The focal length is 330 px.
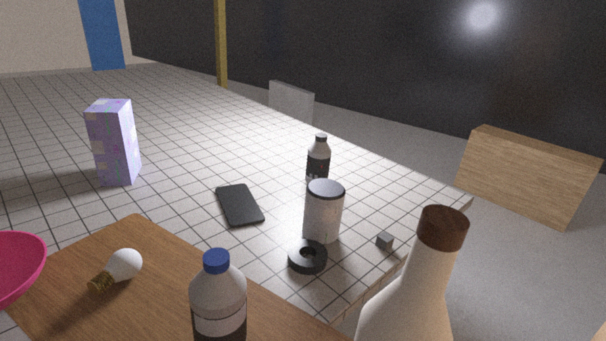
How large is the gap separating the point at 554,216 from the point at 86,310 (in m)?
2.14

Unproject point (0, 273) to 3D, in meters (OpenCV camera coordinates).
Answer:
(-0.468, 0.158, 0.509)

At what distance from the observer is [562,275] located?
1499mm

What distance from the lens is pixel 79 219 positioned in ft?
2.10

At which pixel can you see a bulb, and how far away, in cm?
(116, 270), 49.2 cm

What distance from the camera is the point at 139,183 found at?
2.524 ft

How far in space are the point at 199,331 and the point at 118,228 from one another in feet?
1.12

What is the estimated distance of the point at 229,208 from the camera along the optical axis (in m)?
0.70

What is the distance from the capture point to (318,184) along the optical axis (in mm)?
616

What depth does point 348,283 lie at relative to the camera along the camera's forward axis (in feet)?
1.81

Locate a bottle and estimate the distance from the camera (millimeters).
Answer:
(218,299), 366 millimeters

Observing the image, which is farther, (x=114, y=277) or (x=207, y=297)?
(x=114, y=277)

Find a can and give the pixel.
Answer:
(322, 210)

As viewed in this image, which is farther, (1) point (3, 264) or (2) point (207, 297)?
(1) point (3, 264)

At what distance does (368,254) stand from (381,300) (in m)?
0.37

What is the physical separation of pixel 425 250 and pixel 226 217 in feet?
1.69

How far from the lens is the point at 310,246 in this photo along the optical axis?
59.8cm

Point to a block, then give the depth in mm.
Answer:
(384, 241), 622 mm

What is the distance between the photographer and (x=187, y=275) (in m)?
0.54

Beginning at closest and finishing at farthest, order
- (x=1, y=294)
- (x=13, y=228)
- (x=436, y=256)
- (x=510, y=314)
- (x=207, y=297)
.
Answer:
(x=436, y=256), (x=207, y=297), (x=1, y=294), (x=13, y=228), (x=510, y=314)

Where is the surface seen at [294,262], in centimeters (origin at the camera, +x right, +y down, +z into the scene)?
(-1.4, 15.6, 56.0)
